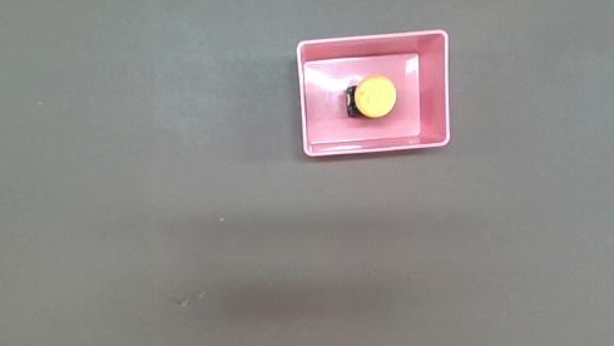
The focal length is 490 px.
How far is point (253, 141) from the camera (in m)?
0.545
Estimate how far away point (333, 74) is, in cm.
52.9
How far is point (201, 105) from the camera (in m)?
0.537
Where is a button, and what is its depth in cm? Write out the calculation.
Location: (376, 95)
Opposite edges: (372, 75), (372, 118)
Span in pixels = 118 - 75 = 43 px
Real span: about 3.9 cm
Distance from the camera = focal length * real span / span in pixels = 490 * 3.9 / 43 = 44.4 cm
